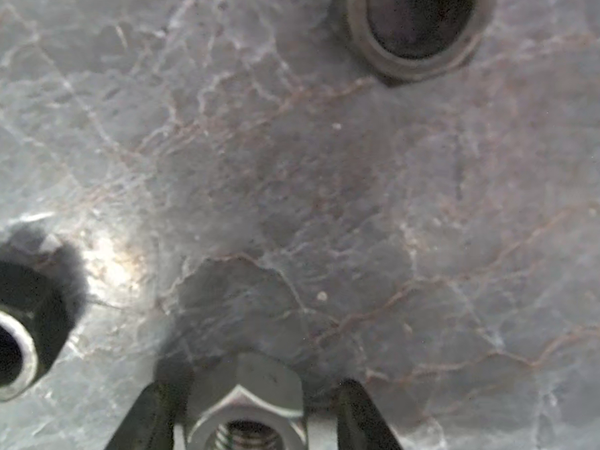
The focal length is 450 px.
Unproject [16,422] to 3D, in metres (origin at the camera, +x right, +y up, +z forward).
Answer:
(-0.064, -0.041, 0.102)

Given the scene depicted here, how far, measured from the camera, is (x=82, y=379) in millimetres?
98

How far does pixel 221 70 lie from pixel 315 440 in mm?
79

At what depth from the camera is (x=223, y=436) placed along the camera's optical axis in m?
0.096

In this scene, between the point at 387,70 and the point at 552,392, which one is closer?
the point at 387,70

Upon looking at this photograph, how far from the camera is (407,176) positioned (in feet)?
0.274

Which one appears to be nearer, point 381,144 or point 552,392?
point 381,144

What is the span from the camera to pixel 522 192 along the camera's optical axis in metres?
0.086

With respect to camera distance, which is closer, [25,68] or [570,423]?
[25,68]

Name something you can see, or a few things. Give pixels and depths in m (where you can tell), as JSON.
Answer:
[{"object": "silver nut", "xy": [246, 430]}, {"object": "counter", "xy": [598, 261], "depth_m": 0.093}]

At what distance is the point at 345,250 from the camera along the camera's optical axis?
89 millimetres

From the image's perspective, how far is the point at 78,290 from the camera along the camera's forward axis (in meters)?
0.089

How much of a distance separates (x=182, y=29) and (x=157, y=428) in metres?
0.066

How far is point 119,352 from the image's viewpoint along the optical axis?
9.6 centimetres

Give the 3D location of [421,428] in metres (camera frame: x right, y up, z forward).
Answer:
(0.025, -0.040, 0.108)

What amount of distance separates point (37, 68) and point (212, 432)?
69 mm

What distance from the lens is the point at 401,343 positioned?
0.099m
